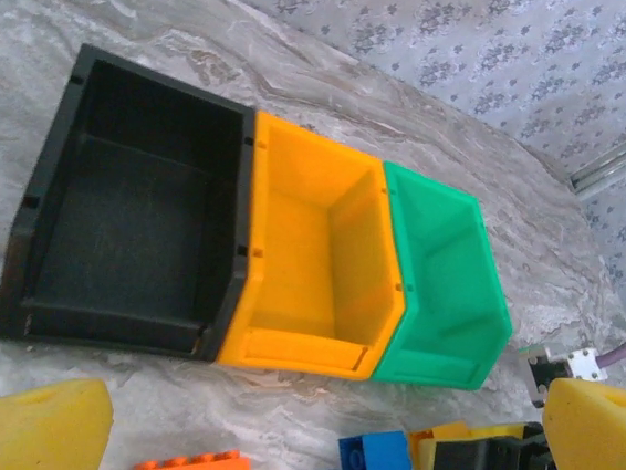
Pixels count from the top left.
Input: Which lies at a shorter distance from the camera: pixel (x=411, y=84) or pixel (x=332, y=351)?
Output: Pixel (x=332, y=351) is closer.
Input: Distance between pixel (x=373, y=331) and pixel (x=332, y=351) please
No need to be exact.
Output: That's roughly 4 cm.
Input: Estimate how far from the lens pixel (x=73, y=157) is. No need to be exact.
Output: Maybe 30 cm.
Input: how far away is pixel (x=31, y=110) from the camera in this shot
No need to be exact.
Output: It's about 32 cm away.
Input: I want to know how far pixel (x=225, y=390) is from the camera. No need to be exact.
Output: Estimated at 30 cm.
